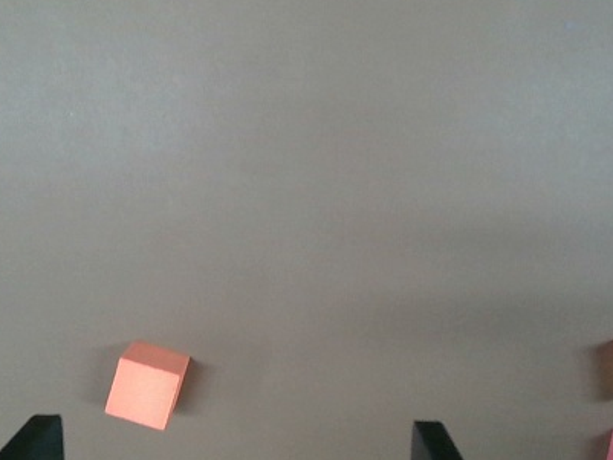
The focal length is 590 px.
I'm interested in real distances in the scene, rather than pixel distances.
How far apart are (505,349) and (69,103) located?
52.5 cm

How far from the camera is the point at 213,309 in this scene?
0.627 meters

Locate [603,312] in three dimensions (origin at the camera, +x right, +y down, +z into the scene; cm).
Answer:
(31.4, 8.8, 64.3)

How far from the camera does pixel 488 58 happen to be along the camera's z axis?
1.985 feet

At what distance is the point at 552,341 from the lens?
645 mm

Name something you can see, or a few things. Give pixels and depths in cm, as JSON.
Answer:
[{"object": "loose orange cube", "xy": [147, 384], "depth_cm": 57.5}]

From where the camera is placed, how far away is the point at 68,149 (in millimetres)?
600

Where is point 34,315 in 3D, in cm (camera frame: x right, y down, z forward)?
(-29.3, 9.2, 62.1)

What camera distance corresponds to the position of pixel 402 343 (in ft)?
2.095

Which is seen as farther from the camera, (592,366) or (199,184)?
(592,366)

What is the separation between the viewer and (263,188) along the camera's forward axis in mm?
613

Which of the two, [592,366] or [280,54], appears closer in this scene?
[280,54]

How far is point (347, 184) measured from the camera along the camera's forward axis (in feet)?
2.019

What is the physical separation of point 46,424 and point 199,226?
18.56 inches

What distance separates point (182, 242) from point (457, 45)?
34.5cm

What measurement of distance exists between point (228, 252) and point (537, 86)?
0.358 meters

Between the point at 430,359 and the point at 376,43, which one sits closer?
the point at 376,43

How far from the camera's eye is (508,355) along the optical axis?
0.645 meters
